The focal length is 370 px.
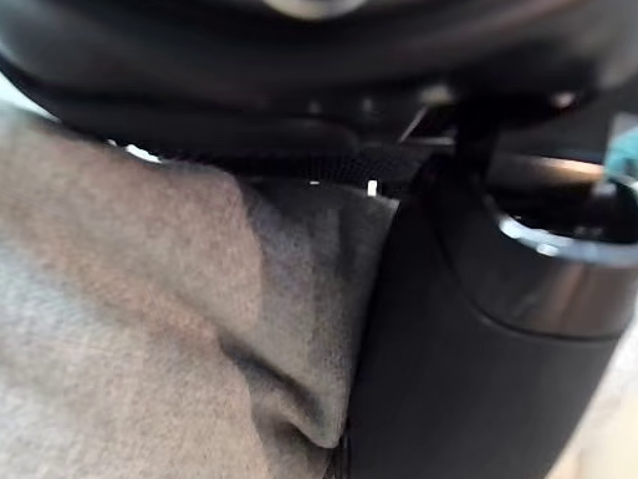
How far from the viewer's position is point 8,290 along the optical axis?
62 millimetres

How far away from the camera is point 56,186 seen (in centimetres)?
6.3

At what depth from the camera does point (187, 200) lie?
65 mm

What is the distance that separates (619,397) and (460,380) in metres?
0.042

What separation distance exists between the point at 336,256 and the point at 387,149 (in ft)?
0.069

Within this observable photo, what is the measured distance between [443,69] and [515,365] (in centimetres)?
4.1

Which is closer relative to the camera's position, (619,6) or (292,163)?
(619,6)

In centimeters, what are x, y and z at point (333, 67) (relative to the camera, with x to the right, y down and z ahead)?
(0.2, -2.1, 4.8)

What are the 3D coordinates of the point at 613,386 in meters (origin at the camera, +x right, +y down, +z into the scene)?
(0.056, 0.028, 0.068)

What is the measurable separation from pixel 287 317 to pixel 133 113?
41 mm

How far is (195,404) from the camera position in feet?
0.213

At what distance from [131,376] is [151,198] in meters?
0.031

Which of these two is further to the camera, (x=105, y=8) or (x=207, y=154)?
(x=207, y=154)

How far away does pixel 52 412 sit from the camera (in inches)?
2.39

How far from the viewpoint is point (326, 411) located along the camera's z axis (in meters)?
0.068

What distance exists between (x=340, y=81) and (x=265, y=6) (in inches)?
0.48

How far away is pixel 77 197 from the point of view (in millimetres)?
63

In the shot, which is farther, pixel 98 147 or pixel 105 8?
pixel 98 147

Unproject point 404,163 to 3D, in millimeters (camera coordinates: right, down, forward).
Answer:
(16, -14, 69)

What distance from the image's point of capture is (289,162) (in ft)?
0.221

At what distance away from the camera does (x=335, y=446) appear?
0.074m
